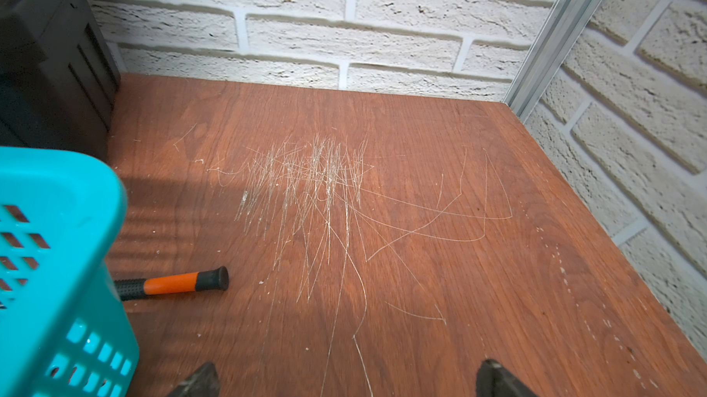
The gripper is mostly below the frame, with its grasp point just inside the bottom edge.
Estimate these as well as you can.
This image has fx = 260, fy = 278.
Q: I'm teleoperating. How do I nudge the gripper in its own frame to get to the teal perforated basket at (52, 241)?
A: left: 10.8cm / up: 4.3cm / forward: 1.8cm
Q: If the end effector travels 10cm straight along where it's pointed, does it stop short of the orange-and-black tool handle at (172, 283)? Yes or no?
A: no
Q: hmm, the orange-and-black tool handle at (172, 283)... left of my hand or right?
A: left
